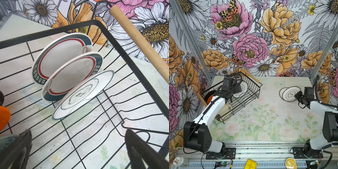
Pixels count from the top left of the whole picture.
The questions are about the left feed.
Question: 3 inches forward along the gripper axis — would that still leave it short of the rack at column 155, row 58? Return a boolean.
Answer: True

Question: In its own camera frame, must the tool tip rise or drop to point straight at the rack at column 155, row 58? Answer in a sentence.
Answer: It has to go up to point at the rack at column 155, row 58.

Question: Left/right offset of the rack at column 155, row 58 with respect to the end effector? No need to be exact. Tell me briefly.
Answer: Approximately 6 inches to the right.

